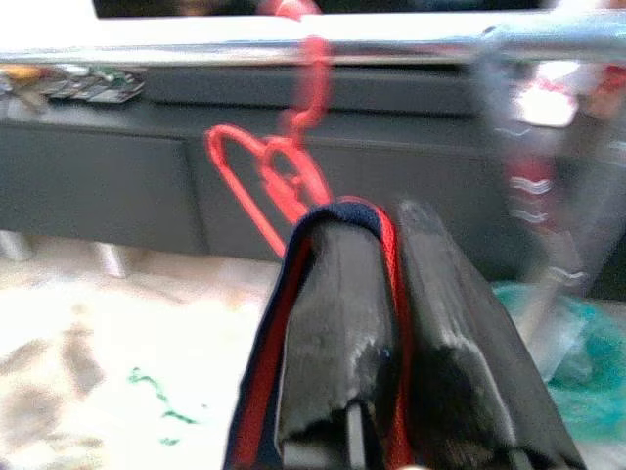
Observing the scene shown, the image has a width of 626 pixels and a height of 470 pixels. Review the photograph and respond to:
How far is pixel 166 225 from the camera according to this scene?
3.150 ft

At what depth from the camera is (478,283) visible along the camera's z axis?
0.064 meters

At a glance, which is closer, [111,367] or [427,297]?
[427,297]

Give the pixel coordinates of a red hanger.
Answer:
[284,187]

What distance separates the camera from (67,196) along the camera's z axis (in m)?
0.975

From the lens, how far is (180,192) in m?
0.897

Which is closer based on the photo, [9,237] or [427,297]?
[427,297]

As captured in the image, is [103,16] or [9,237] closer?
[103,16]

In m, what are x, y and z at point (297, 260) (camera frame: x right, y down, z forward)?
(-0.004, 0.007, 0.086)

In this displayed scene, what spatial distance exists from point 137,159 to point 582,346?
0.982m

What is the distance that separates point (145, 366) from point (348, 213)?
104.4 centimetres

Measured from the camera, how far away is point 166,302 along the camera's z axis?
45.07 inches

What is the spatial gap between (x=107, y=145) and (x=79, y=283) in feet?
1.821

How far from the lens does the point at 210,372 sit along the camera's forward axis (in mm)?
951

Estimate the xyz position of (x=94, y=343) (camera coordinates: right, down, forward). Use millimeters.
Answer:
(-575, 306, 1025)

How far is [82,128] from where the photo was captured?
0.864m

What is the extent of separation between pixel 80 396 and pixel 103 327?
20.1 cm

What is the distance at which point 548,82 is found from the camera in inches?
32.51
